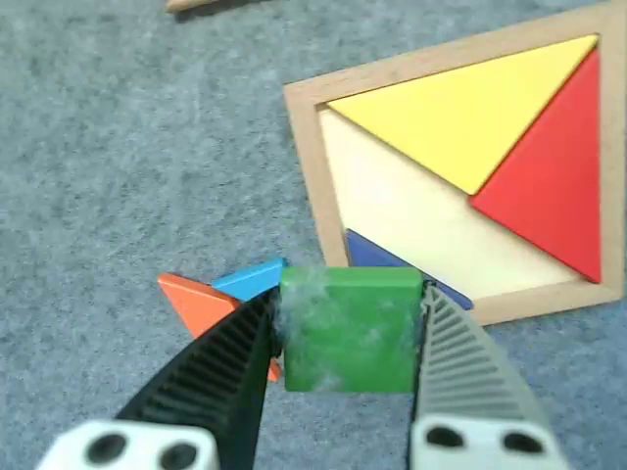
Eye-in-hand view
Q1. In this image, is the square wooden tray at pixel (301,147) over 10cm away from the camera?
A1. Yep

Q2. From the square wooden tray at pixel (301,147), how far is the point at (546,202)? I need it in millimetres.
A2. approx 99mm

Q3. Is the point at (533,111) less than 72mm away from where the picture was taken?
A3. Nope

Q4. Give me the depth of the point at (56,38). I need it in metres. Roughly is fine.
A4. About 0.17m.

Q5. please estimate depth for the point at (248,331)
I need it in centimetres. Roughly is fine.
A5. It's about 11cm away.

